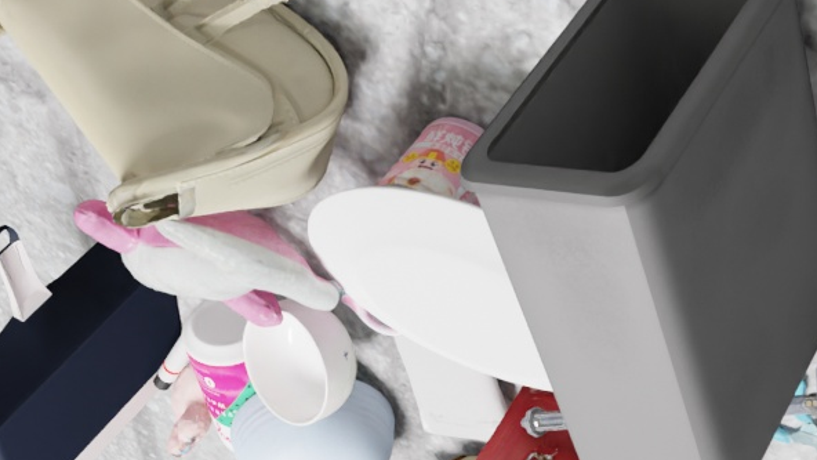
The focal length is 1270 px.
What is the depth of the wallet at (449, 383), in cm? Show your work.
Edges: (398, 355), (507, 406)
Physical size ≈ 9.5 cm
Size in the image = √((507 - 398)² + (406 - 355)²) = 120 px
Distance from the camera = focal length · physical size / size in the image = 1270 · 9.5 / 120 = 100.5 cm
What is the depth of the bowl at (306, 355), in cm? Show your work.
Edges: (296, 302), (296, 426)
Physical size ≈ 10.3 cm
Size in the image = 426 - 302 = 124 px
Distance from the camera = focal length · physical size / size in the image = 1270 · 10.3 / 124 = 105.5 cm
